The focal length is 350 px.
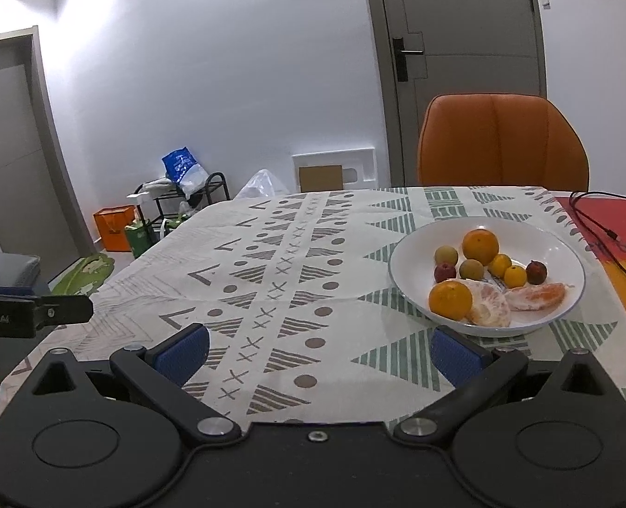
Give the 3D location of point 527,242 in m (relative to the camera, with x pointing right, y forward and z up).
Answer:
(0.249, 0.347, 0.012)

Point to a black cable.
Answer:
(609, 232)

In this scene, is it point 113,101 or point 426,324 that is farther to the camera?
point 113,101

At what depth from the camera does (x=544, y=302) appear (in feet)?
0.864

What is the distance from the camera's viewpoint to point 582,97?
0.985m

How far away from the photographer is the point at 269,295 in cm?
39.4

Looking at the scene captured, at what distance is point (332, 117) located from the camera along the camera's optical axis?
1.734 m

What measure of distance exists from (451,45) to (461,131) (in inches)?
39.54

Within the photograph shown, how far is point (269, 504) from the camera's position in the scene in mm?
40

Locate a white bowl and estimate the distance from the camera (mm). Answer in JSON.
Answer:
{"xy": [551, 240], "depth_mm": 325}

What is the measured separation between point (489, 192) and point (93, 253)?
290.9 centimetres

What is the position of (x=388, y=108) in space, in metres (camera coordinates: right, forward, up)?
(0.384, 1.632, 0.742)

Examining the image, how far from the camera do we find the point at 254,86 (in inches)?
68.66

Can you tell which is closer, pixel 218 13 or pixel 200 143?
pixel 218 13

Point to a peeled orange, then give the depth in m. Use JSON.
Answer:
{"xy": [488, 307], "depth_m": 0.278}

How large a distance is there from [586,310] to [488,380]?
0.982ft

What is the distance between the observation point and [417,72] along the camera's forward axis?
149.7 cm

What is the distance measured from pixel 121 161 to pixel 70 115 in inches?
26.99

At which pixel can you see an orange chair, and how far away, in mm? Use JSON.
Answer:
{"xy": [502, 142], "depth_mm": 764}

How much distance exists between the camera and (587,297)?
27.1 cm

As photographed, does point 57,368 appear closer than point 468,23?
Yes
